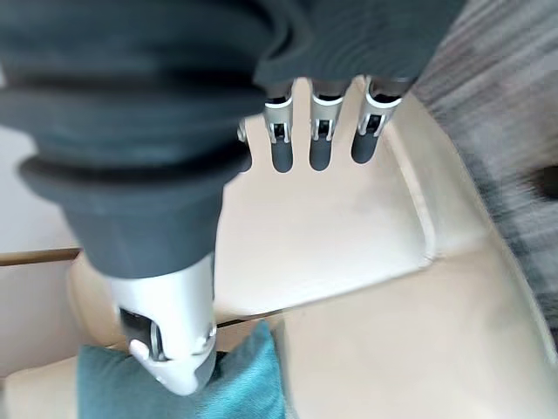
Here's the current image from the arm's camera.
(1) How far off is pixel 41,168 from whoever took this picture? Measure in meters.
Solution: 0.088m.
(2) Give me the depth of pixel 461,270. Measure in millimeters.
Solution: 261mm.
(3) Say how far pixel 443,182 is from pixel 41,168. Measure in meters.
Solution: 0.286m.
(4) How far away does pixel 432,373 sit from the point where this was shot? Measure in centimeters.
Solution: 26.7cm.
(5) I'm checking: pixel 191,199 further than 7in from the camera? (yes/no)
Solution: No.
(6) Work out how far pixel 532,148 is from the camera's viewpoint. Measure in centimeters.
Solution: 50.7cm.
